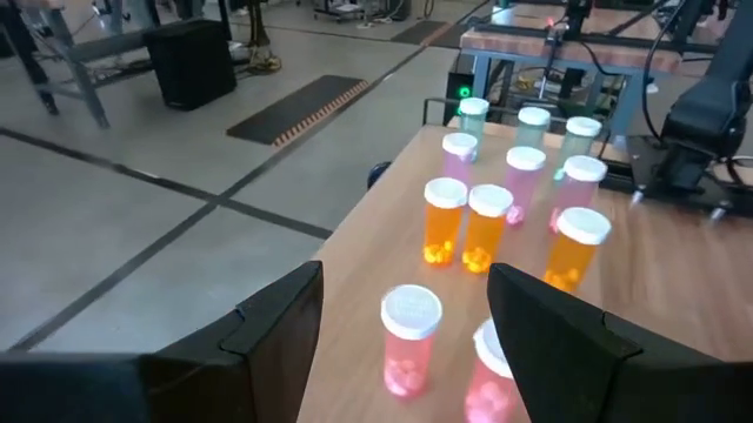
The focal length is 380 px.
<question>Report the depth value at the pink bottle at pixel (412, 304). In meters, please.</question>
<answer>0.169</answer>
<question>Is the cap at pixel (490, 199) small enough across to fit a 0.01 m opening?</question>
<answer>No.</answer>
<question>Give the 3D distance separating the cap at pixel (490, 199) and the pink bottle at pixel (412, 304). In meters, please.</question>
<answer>0.100</answer>
